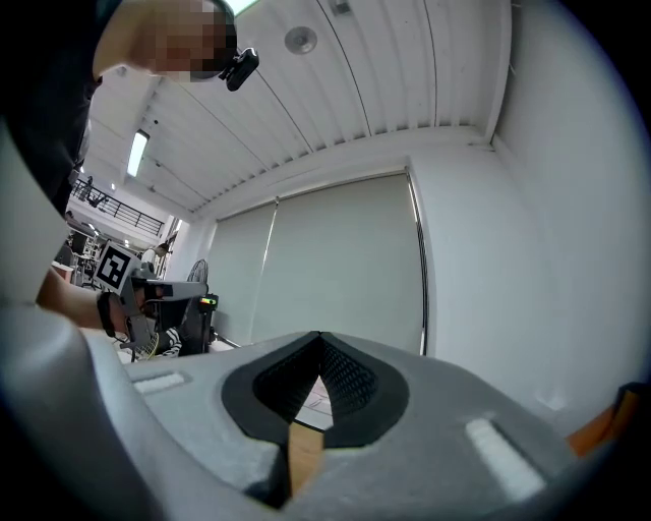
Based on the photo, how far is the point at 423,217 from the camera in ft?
3.698

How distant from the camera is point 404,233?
51.67 inches

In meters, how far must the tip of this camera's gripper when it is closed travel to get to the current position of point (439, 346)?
1.123

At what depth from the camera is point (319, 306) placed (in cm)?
144.3

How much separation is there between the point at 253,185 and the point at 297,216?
999 mm

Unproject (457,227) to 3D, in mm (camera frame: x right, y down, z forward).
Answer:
(996, -234, 922)

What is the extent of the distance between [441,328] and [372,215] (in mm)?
1161

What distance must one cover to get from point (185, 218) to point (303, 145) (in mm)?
3506

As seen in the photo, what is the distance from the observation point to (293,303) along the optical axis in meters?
1.562

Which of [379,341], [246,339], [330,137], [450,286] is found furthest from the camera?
[246,339]

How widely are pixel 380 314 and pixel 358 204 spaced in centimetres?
114.1

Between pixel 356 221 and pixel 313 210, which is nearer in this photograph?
pixel 356 221

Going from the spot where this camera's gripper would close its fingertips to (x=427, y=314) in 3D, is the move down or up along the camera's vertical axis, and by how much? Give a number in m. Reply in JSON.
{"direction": "down", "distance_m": 0.388}

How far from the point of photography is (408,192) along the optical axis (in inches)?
54.96

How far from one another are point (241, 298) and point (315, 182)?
181.2 centimetres

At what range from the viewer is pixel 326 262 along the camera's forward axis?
61.14 inches

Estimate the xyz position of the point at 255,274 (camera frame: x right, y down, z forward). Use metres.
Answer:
(-0.889, 0.202, 1.907)

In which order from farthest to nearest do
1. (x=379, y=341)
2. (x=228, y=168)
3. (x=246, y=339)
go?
(x=228, y=168) → (x=246, y=339) → (x=379, y=341)

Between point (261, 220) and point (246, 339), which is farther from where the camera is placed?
point (261, 220)

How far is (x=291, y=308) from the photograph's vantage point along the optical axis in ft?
5.109

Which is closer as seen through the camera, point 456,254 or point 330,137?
point 456,254

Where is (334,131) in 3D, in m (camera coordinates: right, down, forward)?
(0.115, -1.402, 1.407)

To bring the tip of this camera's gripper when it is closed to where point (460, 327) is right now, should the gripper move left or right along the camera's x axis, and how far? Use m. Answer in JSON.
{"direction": "right", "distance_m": 0.887}

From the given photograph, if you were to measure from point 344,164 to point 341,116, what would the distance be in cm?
51.4

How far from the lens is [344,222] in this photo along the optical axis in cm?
159.7

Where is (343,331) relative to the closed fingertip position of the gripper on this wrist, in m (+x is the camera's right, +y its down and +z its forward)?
(0.182, 0.595, 1.185)

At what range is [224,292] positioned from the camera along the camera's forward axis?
2.093 metres
